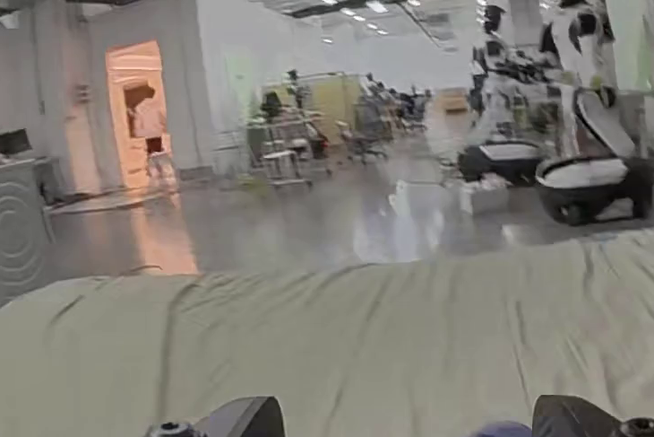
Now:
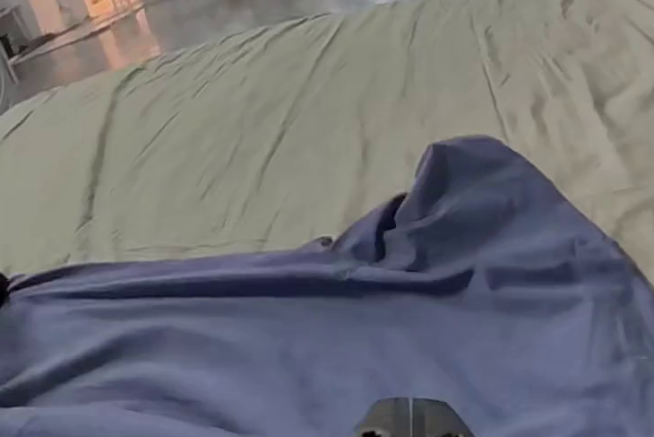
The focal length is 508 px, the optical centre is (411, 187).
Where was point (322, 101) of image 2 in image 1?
[375, 366]
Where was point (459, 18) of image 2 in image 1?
[492, 288]
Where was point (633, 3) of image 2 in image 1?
[646, 279]
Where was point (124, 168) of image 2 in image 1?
[191, 395]
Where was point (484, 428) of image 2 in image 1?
out of view
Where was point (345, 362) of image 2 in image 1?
out of view
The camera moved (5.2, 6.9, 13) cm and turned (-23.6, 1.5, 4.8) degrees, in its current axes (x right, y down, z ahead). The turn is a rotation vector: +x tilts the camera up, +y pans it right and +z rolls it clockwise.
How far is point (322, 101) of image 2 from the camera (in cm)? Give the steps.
Same point in image 1: (375, 366)
Lens distortion: too large to triangulate
Depth ≈ 65.2 cm
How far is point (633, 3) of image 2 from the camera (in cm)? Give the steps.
Same point in image 1: (646, 279)
Lens distortion: too large to triangulate
Depth ≈ 76.4 cm
